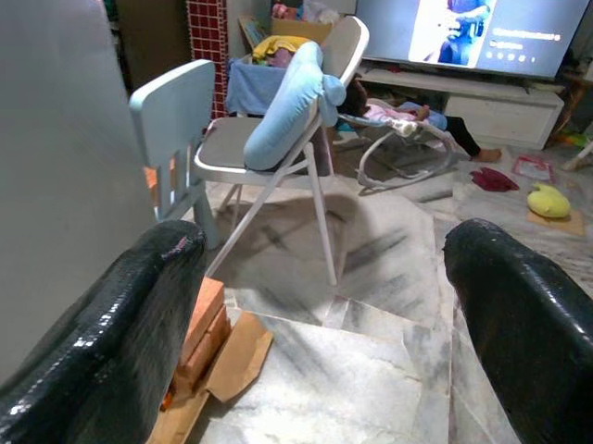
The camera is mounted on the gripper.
Query: depth of pixel (198, 76)
(Unit: cm)
Result: ~98 centimeters
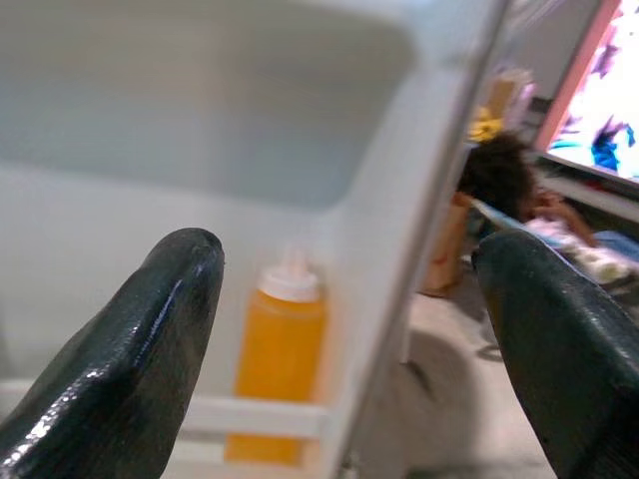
Query: depth of the orange bottle @ (278, 368)
(Unit: cm)
Result: ~27 centimeters
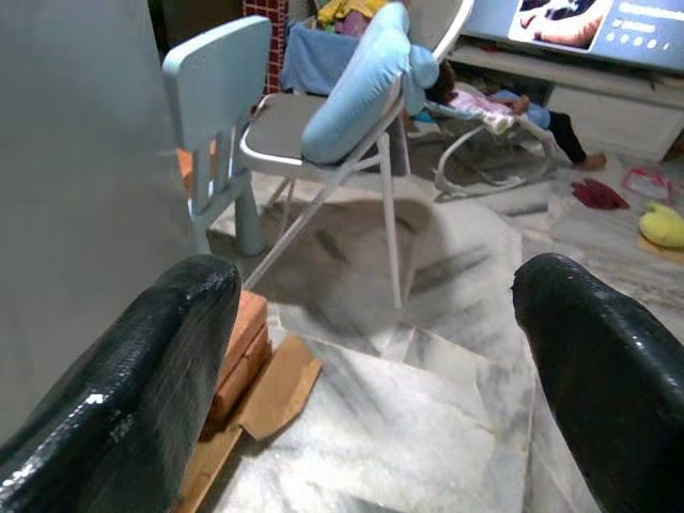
Query: depth of the small pale-blue chair @ (214, 80)
(Unit: cm)
Result: ~80 centimeters
